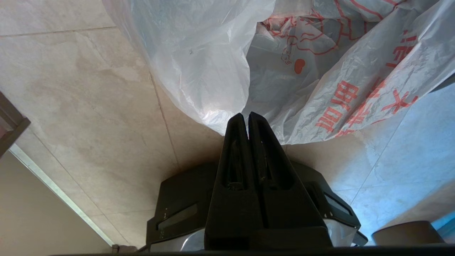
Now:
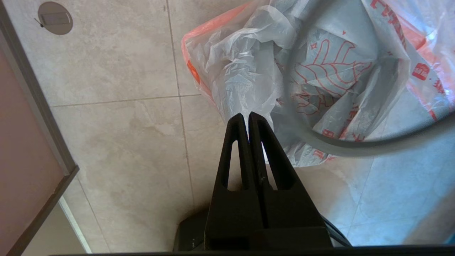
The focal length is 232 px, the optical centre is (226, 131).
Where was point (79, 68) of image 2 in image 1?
out of view
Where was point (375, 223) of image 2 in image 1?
[389, 186]
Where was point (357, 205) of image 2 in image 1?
[372, 167]
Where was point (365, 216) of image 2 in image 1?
[379, 178]
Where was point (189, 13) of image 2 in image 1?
out of view
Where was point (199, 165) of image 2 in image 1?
[178, 120]
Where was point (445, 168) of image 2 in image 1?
out of view
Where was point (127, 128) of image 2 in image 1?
[74, 72]
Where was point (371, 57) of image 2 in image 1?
out of view
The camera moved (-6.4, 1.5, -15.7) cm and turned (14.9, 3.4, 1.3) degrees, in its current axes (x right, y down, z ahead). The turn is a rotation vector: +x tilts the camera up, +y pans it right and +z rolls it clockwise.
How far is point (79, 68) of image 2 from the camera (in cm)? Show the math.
In image 1: out of view, so can't triangulate
Estimated depth ≈ 52.8 cm
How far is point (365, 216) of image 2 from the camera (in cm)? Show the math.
In image 1: (379, 178)
Lens distortion: small
Without the rotation = (379, 178) rotated by (-14.9, -3.4, -1.3) degrees = (374, 239)
Shift in y = 239 - 216 = 23 px
Pixels from centre = 239 - 131 = 108 px
Depth = (focal length · move down - pixels from centre · move ahead) / shift = (232 · 1.5 - 108 · (-15.7)) / 23 = (348 - (-1695.6)) / 23 = 2043.6 / 23 = 88.9 cm
